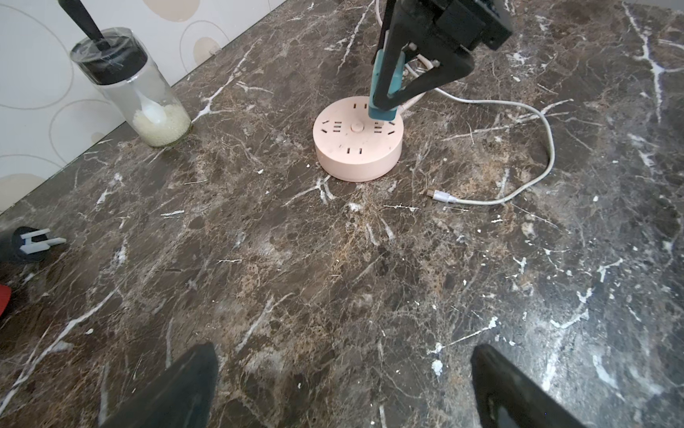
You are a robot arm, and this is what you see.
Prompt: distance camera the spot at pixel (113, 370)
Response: 22.0 centimetres

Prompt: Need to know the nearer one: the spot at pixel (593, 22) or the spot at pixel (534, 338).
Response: the spot at pixel (534, 338)

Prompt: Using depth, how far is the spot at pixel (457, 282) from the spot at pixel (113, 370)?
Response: 29.6 centimetres

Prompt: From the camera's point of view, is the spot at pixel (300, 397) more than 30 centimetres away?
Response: no

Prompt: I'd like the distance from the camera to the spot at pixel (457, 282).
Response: 22.9 centimetres

